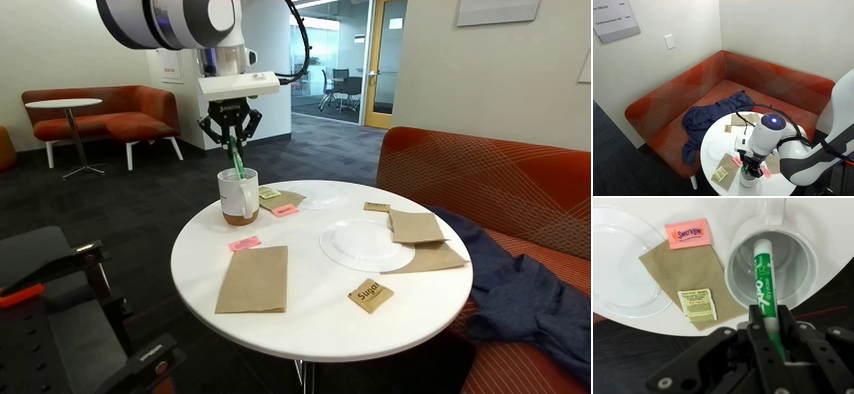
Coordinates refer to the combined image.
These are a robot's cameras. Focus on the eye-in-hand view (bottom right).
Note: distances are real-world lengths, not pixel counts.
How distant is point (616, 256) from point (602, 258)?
0.99 inches

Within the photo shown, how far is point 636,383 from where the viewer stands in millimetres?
1649

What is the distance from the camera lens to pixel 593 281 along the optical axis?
0.343 meters

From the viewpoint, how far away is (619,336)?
1399 millimetres

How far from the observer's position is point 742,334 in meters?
0.127

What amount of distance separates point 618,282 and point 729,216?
0.211 metres

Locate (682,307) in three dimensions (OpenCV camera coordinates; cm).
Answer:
(-7.0, 2.0, 34.9)

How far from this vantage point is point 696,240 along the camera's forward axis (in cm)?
28.8

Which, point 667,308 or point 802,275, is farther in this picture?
point 667,308

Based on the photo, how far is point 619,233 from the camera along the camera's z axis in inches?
11.67

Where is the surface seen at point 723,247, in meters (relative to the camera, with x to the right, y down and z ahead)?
(0.001, -0.071, 0.294)

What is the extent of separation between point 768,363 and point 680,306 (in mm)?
277

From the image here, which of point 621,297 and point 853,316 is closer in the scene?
point 621,297

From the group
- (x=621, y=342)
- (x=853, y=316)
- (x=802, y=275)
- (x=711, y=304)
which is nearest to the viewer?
(x=802, y=275)

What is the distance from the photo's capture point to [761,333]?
0.118 m

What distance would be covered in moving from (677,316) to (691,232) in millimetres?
158

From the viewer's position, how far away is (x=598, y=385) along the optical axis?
5.585 ft
